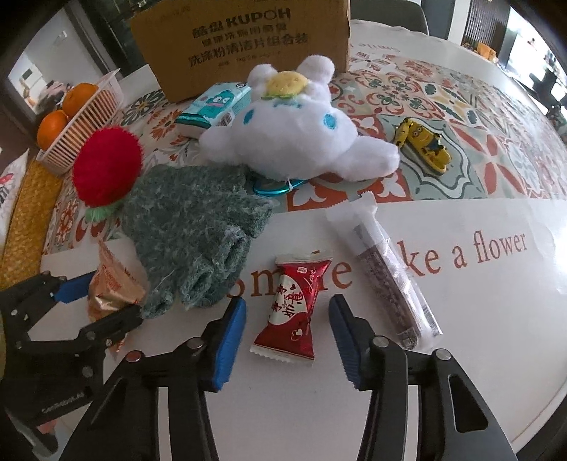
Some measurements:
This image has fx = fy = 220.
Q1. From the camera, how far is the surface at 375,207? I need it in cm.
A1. ~12.6 cm

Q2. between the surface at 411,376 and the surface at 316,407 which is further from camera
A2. The surface at 316,407

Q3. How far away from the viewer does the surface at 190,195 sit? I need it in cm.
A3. ~12.8 cm

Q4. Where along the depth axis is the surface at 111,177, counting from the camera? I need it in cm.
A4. ~13.4 cm

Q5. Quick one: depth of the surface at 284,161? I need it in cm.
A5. ~12.2 cm

